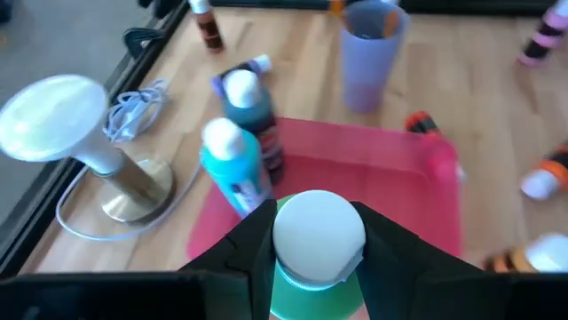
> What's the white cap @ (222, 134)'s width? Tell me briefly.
About 3.1 cm, judging by the image.
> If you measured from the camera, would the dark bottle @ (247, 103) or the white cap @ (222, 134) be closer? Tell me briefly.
The white cap, I think.
